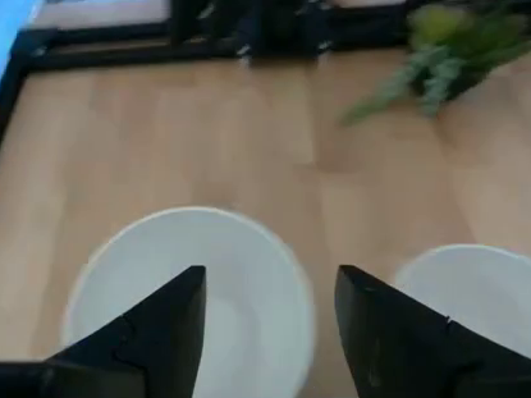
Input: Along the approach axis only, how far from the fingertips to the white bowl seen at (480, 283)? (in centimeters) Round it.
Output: 20 cm
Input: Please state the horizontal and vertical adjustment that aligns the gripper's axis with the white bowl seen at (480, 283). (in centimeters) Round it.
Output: right: 19 cm, down: 11 cm
